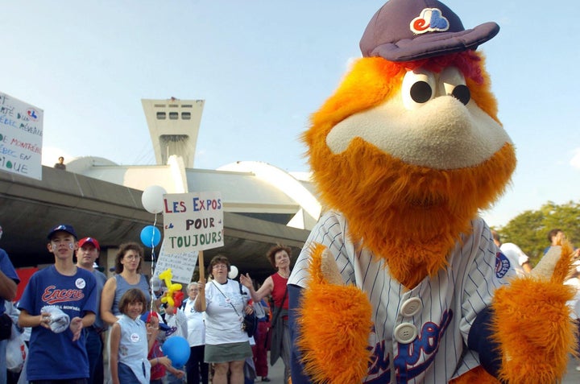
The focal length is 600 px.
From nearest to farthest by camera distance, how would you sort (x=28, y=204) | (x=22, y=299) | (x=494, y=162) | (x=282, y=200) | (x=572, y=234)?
(x=494, y=162) → (x=22, y=299) → (x=28, y=204) → (x=572, y=234) → (x=282, y=200)

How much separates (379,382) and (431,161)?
83 centimetres

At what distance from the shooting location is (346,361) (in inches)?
79.7

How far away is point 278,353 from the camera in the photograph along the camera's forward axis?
6.80 metres

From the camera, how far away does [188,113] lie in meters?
69.9

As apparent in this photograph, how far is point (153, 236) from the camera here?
27.8 ft

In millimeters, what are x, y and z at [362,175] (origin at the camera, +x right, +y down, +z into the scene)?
(254, -59, 2104)

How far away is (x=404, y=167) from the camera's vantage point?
2051 mm

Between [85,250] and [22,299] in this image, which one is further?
[85,250]

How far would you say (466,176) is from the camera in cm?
208

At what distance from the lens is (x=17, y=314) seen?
16.9ft

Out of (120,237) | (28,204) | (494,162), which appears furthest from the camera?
(120,237)

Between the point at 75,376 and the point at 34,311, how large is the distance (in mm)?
551

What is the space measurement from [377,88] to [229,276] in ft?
40.9

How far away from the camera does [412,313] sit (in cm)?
219

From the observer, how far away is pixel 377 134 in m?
2.08

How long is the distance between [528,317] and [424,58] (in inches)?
36.9

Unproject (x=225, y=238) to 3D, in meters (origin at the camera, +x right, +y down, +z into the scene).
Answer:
(-1.76, 1.27, 16.42)

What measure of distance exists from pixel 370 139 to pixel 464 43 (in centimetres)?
45

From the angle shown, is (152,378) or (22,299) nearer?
(22,299)

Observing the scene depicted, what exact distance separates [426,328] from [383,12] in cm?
121

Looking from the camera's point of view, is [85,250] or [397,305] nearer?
[397,305]

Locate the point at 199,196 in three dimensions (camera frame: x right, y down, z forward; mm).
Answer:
(-1115, 59, 7434)
